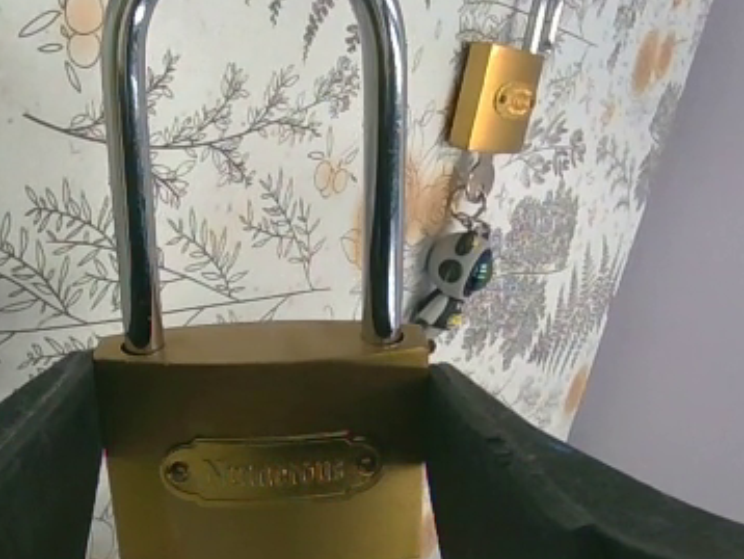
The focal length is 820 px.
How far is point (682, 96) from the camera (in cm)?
59.9
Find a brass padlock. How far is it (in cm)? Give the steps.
Position in the image: (260, 441)
Opposite edges: (117, 236), (402, 236)
Size in pixels = 402 - 117 = 285 px
Actual size ≈ 4.6 cm
Depth = focal length × actual size / size in pixels = 820 × 4.6 / 285 = 13.2 cm
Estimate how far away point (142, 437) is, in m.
0.14
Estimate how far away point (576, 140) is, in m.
0.43
